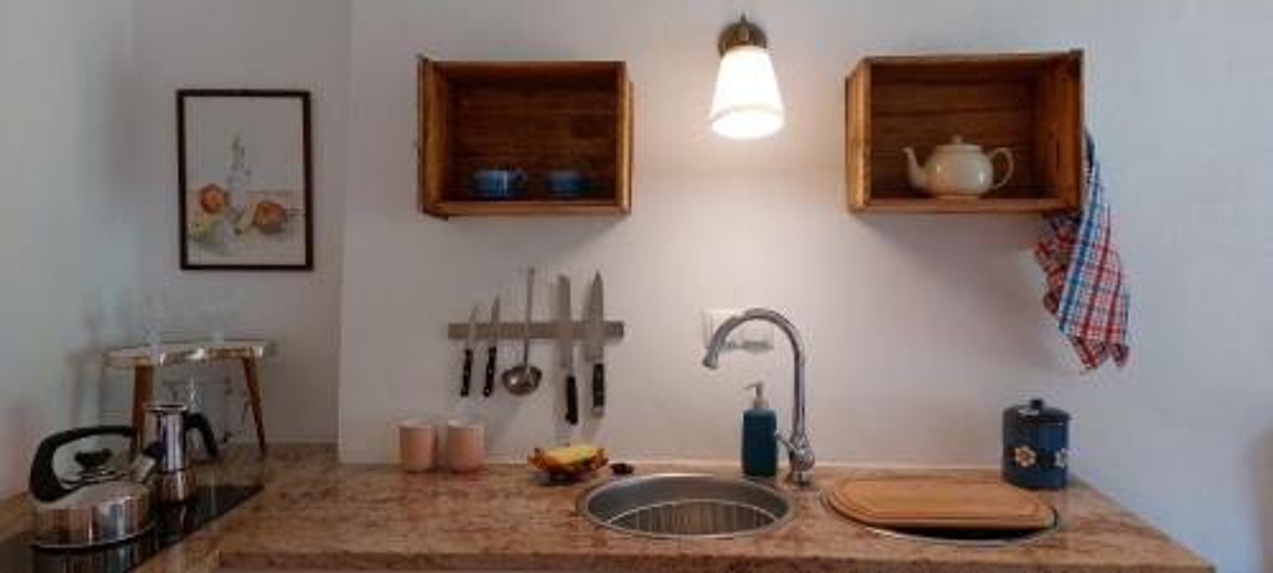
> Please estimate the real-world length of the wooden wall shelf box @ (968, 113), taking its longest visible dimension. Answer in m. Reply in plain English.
At full length, the wooden wall shelf box @ (968, 113) measures close to 0.52 m.
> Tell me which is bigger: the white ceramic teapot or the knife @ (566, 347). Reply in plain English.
Out of the white ceramic teapot and the knife @ (566, 347), the one that is bigger in person is the knife.
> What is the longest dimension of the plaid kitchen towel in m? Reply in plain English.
The longest measurement of the plaid kitchen towel is around 0.48 m.
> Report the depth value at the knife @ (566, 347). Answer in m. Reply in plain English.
Looking through the camera, the knife @ (566, 347) is about 1.99 m away.
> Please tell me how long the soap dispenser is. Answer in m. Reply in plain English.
Taking its longest dimension, the soap dispenser measures about 0.20 m.
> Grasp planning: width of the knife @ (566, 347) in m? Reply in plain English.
The breadth of the knife @ (566, 347) is about 0.04 m.
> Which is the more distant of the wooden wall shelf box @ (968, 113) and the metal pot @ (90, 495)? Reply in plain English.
Ranking the wooden wall shelf box @ (968, 113) and the metal pot @ (90, 495) by depth, the farther comes out as the wooden wall shelf box.
